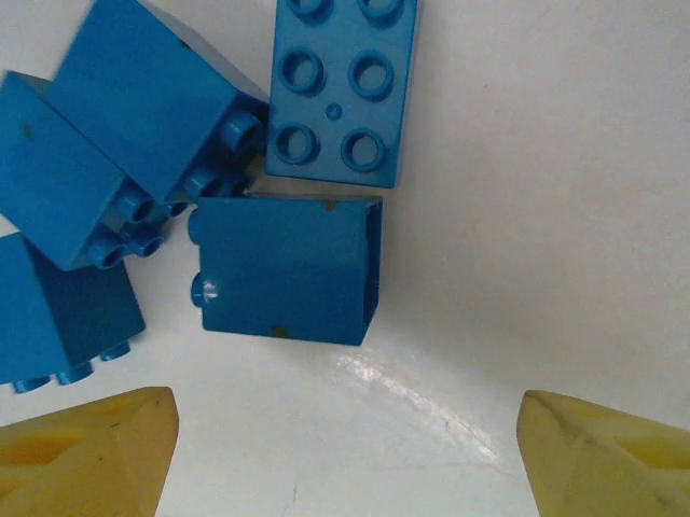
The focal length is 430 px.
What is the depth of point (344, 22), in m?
0.09
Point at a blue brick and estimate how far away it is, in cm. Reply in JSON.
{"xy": [176, 115], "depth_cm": 9.2}
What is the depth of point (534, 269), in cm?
11.3
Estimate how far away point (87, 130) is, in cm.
9.7
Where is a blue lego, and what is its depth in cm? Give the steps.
Pixel: (343, 53)
Opposite edges: (272, 84), (406, 94)
Size in pixels = sqrt((406 - 272)^2 + (94 - 84)^2) = 134 px
Physical size ≈ 3.1 cm
Depth = focal length * physical size / size in pixels = 430 * 3.1 / 134 = 9.9 cm
